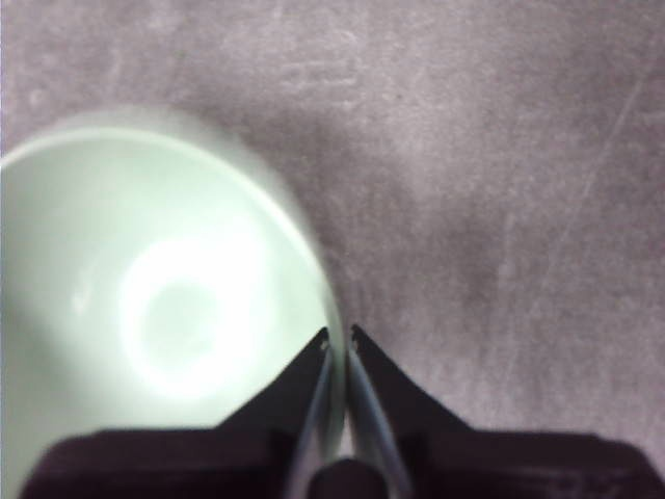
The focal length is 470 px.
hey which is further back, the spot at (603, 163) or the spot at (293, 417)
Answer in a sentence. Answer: As for the spot at (603, 163) and the spot at (293, 417), the farther away is the spot at (603, 163).
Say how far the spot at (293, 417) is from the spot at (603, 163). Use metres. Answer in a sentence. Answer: The straight-line distance between the spot at (293, 417) and the spot at (603, 163) is 0.144 m.
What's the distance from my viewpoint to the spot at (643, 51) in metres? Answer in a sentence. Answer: From the lens, the spot at (643, 51) is about 0.168 m away.
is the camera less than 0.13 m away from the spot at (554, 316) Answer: No
